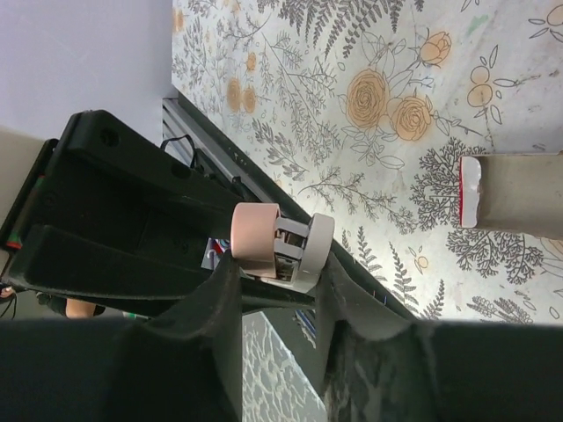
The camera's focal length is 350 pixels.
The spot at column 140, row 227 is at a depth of 16.8 centimetres.
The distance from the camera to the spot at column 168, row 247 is 18.2 centimetres.
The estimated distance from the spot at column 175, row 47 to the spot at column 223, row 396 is 59.7 centimetres.
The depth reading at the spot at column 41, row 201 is 13.0 centimetres.
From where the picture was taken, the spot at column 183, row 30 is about 52.1 centimetres away.
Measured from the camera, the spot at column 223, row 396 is 9.4 centimetres away.
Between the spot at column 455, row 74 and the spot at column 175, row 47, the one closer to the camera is the spot at column 455, row 74.
